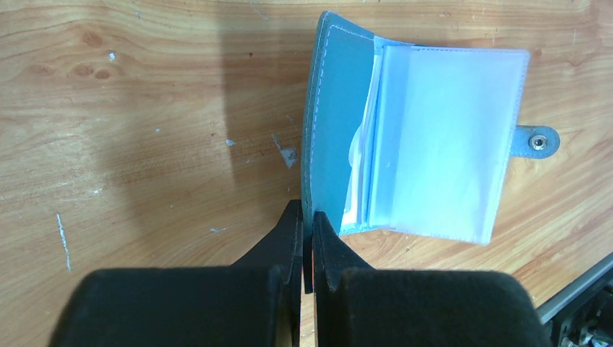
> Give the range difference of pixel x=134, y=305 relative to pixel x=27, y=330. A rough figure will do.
-82mm
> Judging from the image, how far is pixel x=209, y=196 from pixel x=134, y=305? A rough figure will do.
106mm
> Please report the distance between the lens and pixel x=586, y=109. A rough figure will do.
285mm
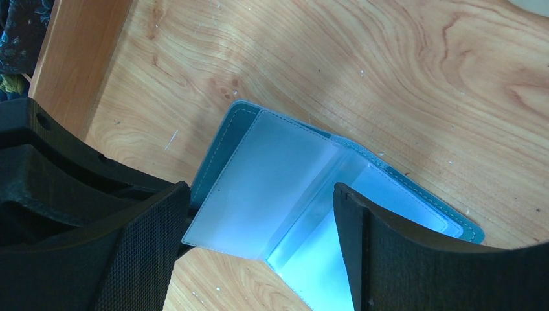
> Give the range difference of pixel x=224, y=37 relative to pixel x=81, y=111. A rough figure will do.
-55mm
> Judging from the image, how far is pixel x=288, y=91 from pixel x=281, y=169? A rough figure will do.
55mm
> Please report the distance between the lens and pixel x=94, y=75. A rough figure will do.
242mm
